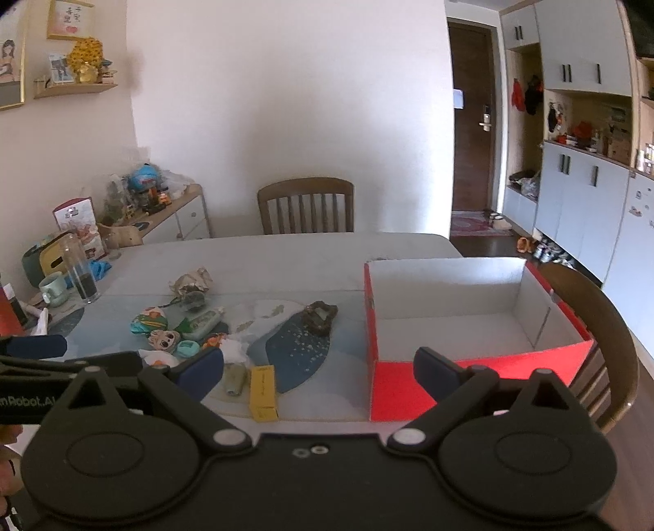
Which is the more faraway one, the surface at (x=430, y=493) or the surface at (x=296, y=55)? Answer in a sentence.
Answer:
When the surface at (x=430, y=493) and the surface at (x=296, y=55) are compared by camera distance, the farther is the surface at (x=296, y=55).
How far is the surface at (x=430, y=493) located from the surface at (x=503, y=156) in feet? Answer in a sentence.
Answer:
The surface at (x=430, y=493) and the surface at (x=503, y=156) are 11.0 feet apart.
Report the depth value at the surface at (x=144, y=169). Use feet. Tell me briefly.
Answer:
The surface at (x=144, y=169) is at a depth of 4.3 feet.
